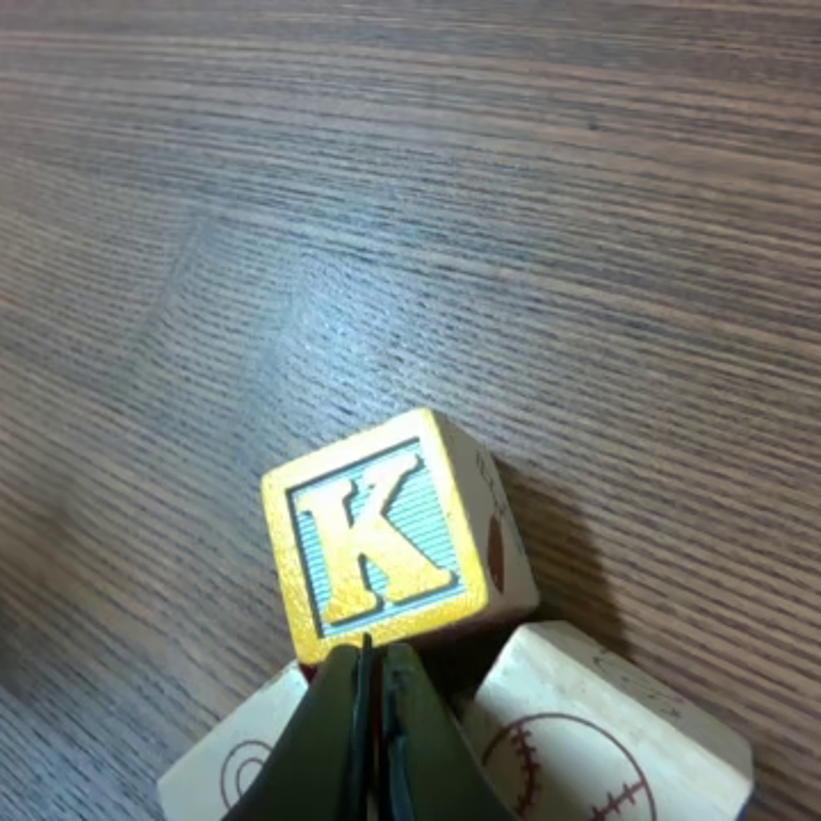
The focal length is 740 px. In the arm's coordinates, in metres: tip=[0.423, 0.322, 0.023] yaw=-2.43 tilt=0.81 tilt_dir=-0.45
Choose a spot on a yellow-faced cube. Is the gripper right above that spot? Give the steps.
Yellow-faced cube: pixel (379, 548)
Where the gripper would land: (446, 670)
Offset right in the image ≈ 0.000 m
Offset up in the image ≈ 0.017 m
Image right, in the arm's axes = (cos(yaw), sin(yaw)) = (cos(-2.43), sin(-2.43)) = (-0.757, -0.653)
Image up, in the arm's axes = (-sin(yaw), cos(yaw)) = (0.653, -0.757)
Move = offset right × image right + offset up × image up = 0.000 × (-0.757, -0.653) + 0.017 × (0.653, -0.757) = (0.011, -0.013) m
New position = tip + move = (0.423, 0.322) + (0.011, -0.013) = (0.434, 0.309) m
Length of the move = √(0.011² + (-0.013)²) = 0.017 m
Lined up (within 0.02 m)? 0.017 < 0.02, so yes
